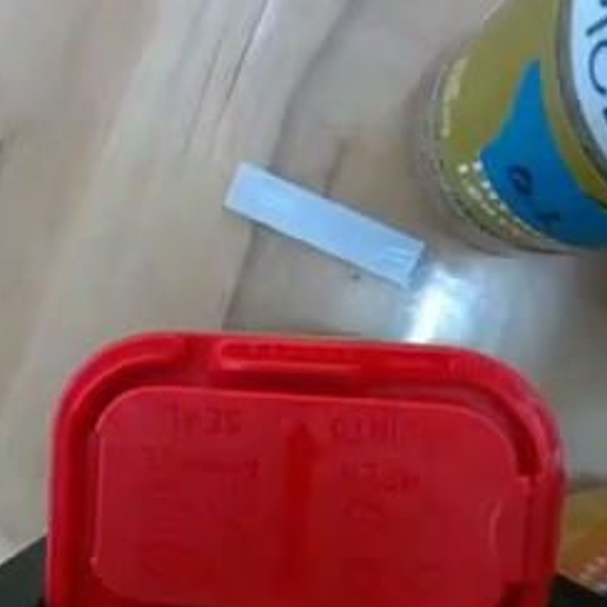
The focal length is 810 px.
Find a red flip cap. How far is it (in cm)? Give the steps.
Pixel: (304, 580)
Edge pixels: (45, 593), (548, 599)
Size in pixels = sqrt((548 - 45)**2 + (599 - 593)**2) = 503 px
Actual size ~ 4.6 cm
Depth = focal length * actual size / size in pixels = 810 * 4.6 / 503 = 7.4 cm
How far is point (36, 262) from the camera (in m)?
0.158
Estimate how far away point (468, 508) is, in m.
0.070
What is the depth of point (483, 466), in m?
0.069
